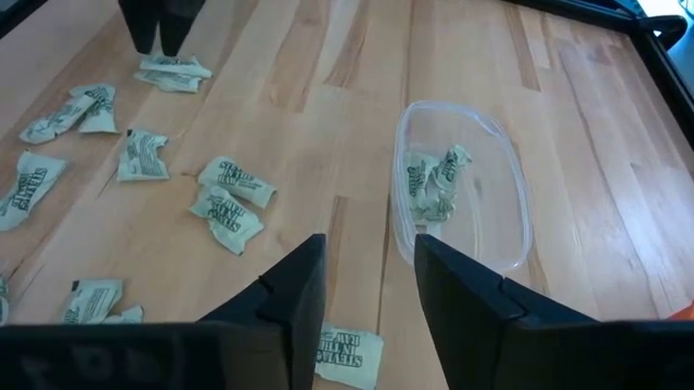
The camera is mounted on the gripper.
Distance of the bin at pixel (477, 179) relative to the point at (281, 52), in centimeters?
Answer:
about 23 centimeters
what is distance between the point at (657, 218) and the point at (412, 285)
(Unit: centimeters)
Answer:
about 27 centimeters
Distance between the point at (180, 215) and the point at (172, 294) please
(Unit: centimeters)
Answer:
about 6 centimeters
Tell me how far it is between the point at (68, 285) and the point at (296, 234). (Unit: centimeters)
Answer:
about 14 centimeters
Report the depth value at the bin at pixel (477, 179). (Unit: centimeters)
Answer:
about 32 centimeters
How far from the camera would you say the point at (180, 215) is, in centimeters?
Answer:
about 25 centimeters
What's the range from the camera to the point at (281, 52), in centimeters?
Answer:
about 37 centimeters
Of the two, the point at (296, 234) and the point at (172, 294), which is closest to the camera?
Answer:
the point at (172, 294)
